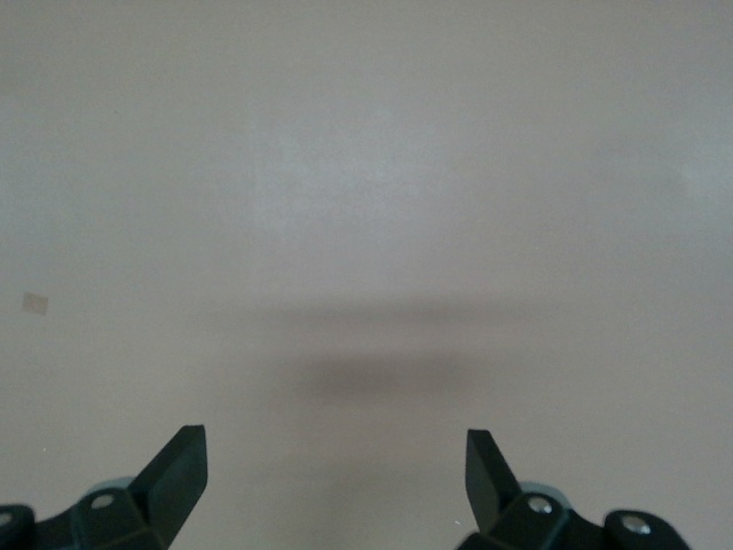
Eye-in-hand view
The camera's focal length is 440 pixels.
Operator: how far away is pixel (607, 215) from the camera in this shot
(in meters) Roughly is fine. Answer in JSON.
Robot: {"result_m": 0.57}
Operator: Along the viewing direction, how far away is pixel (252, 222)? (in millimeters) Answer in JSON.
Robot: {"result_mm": 557}
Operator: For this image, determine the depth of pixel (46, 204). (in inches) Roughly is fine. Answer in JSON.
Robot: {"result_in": 22}
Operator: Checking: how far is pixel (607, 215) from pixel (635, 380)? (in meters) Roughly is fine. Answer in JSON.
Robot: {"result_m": 0.22}
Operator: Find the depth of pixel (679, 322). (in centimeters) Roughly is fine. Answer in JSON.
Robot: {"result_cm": 58}
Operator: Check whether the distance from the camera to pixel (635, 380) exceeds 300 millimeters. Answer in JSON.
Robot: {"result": true}
